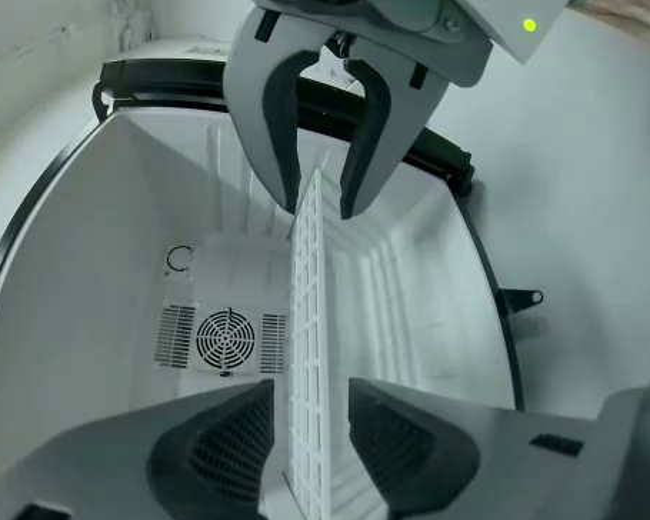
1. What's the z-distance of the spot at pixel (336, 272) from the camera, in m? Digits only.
0.405
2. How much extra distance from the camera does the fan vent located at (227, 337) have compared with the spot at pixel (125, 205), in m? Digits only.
0.100
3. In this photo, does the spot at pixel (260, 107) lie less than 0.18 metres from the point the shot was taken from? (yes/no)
yes
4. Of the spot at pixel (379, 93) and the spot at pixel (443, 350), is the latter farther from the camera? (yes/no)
yes
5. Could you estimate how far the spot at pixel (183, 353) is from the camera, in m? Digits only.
0.257
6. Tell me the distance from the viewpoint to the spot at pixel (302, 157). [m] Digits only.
0.248
